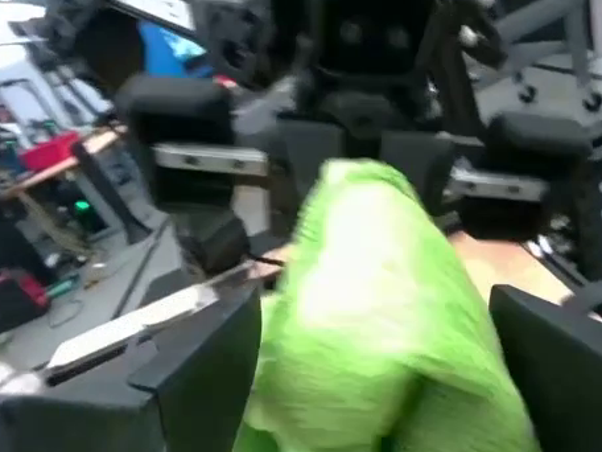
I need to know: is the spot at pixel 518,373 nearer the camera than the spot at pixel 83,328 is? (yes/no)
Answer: yes
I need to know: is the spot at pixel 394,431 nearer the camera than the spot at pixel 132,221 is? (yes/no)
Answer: yes
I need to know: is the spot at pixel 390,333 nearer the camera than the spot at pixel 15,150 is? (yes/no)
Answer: yes
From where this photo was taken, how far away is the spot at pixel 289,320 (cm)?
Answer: 9.1
